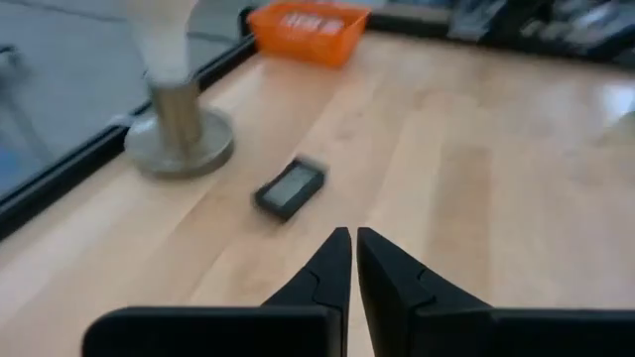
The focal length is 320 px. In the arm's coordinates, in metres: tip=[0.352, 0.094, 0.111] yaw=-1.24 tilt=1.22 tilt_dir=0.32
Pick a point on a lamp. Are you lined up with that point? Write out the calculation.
Lamp: at (180, 142)
Where the gripper would land, going straight down: below the image
Error right in the image ≈ -0.136 m
Error up in the image ≈ 0.176 m
Image right, in the arm's axes = (cos(yaw), sin(yaw)) = (cos(-1.24), sin(-1.24)) = (0.325, -0.946)
Image up, in the arm's axes = (-sin(yaw), cos(yaw)) = (0.946, 0.325)
Move = error right × image right + error up × image up = -0.136 × (0.325, -0.946) + 0.176 × (0.946, 0.325) = (0.122, 0.186) m
Goal = tip + move = (0.352, 0.094) + (0.122, 0.186) = (0.474, 0.280) m
Length of the move = √(0.122² + 0.186²) = 0.222 m
Lined up (within 0.02 m)? 0.222 ≥ 0.02, so no
